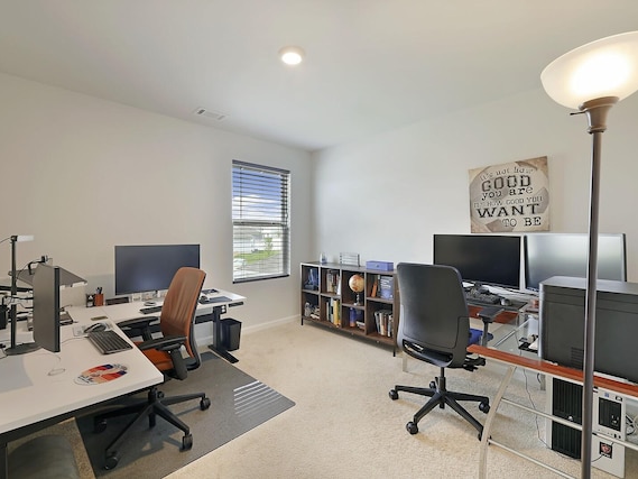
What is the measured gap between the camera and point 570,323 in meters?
1.23

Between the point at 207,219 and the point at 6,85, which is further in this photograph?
the point at 207,219

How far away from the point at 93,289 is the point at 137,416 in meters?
1.44

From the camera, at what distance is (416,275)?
2073mm

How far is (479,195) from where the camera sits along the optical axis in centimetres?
292

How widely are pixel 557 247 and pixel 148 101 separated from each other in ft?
12.1

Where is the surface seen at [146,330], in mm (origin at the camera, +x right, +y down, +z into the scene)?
(-1327, 699, 2344)

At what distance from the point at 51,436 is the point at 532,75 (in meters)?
3.82

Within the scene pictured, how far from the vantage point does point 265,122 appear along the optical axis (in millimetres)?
3407

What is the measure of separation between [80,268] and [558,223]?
13.8ft

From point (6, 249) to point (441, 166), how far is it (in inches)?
157

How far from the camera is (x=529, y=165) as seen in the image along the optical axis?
2622 mm

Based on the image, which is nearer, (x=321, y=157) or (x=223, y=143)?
(x=223, y=143)

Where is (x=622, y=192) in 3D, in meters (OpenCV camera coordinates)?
(2.24, -0.35, 2.21)

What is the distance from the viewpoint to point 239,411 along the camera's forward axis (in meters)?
2.25

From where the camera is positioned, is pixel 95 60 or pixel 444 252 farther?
pixel 444 252

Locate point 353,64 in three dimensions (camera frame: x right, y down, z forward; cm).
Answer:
(26, -128, 222)

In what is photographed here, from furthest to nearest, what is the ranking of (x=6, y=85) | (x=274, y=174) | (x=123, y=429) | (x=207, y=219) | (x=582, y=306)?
(x=274, y=174) → (x=207, y=219) → (x=6, y=85) → (x=123, y=429) → (x=582, y=306)

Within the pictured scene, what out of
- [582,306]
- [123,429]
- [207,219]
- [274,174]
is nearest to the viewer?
[582,306]

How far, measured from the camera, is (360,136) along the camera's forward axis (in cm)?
386

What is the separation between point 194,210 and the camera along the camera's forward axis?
3.49 metres

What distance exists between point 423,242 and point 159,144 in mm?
3036

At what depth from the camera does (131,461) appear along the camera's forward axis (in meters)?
1.77
